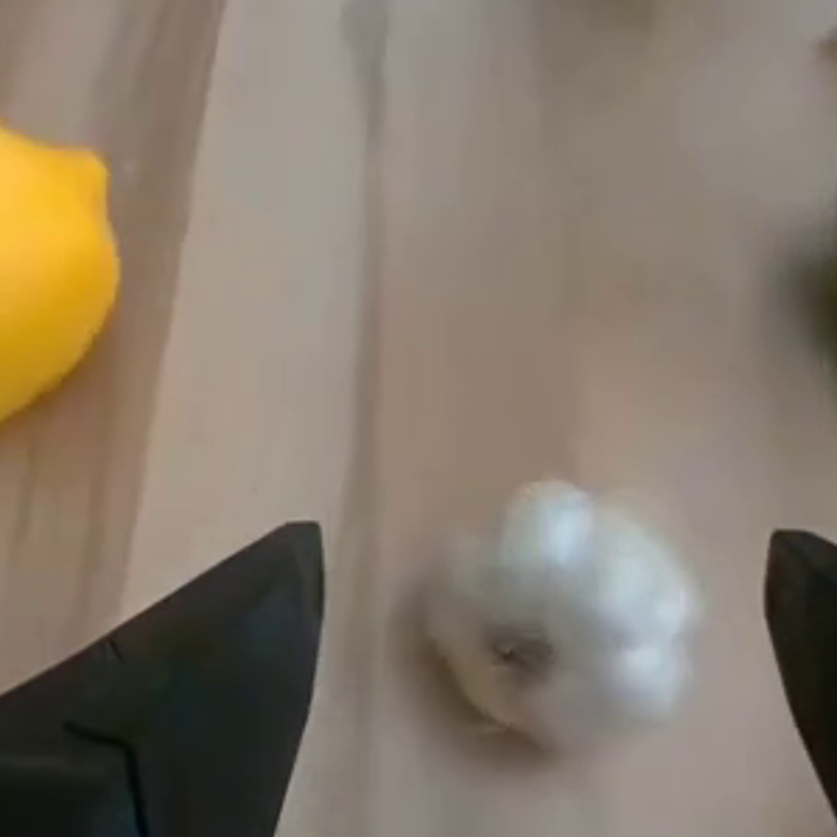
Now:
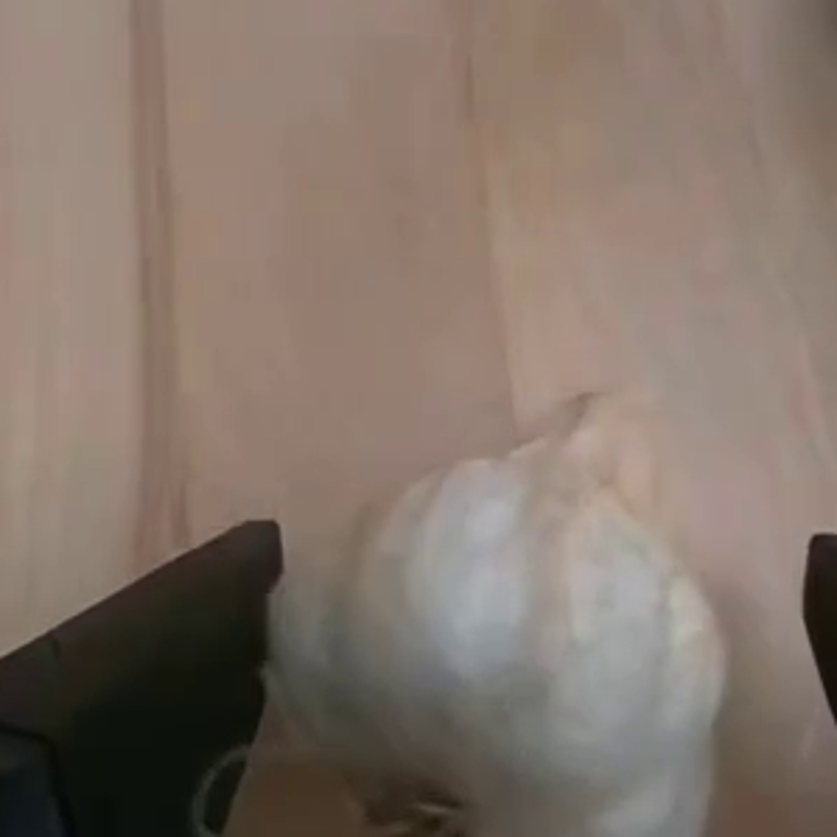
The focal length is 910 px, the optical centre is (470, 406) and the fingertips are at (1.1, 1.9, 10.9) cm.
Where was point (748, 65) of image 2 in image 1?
[735, 325]
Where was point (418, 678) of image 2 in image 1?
[533, 564]
